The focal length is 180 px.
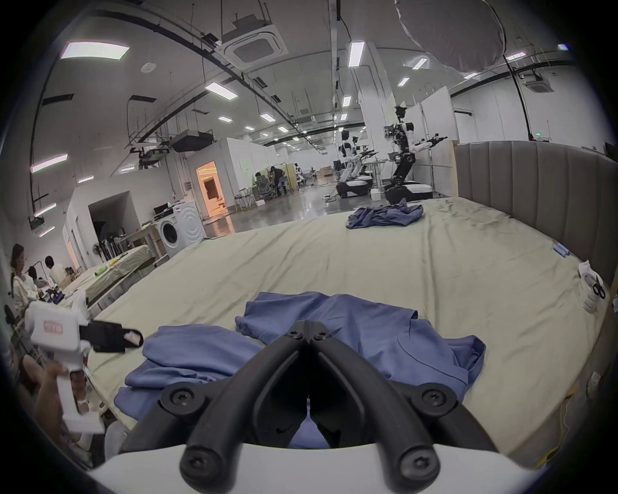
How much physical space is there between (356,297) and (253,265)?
40.2 centimetres

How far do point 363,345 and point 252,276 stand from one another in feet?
1.33

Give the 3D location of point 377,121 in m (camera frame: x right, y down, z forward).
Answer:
(2.249, -4.162, 4.838)

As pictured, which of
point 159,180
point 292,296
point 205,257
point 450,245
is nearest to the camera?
point 292,296

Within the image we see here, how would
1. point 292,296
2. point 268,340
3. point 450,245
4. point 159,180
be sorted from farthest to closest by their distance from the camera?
1. point 159,180
2. point 450,245
3. point 292,296
4. point 268,340

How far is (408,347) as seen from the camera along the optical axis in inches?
8.22

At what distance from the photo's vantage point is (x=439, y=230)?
55.9 cm

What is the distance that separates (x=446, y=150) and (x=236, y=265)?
10.525 ft

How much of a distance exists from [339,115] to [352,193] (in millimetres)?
5386

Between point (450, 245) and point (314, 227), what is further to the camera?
point (314, 227)

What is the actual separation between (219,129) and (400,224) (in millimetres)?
8779

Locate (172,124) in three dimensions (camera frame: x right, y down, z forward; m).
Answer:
(-5.765, -5.221, 5.155)

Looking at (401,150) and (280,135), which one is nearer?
(401,150)

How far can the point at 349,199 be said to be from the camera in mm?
3957

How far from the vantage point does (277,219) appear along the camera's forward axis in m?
3.75

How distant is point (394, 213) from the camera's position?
710 mm

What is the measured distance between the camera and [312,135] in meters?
7.06

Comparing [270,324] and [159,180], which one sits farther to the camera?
[159,180]

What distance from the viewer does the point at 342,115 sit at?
21.730 feet

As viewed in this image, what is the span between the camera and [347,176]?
3937 mm

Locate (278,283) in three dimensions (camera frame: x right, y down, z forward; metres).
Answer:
(-0.079, 0.096, 0.476)

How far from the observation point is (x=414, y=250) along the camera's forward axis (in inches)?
18.80

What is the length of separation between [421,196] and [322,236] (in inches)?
85.86
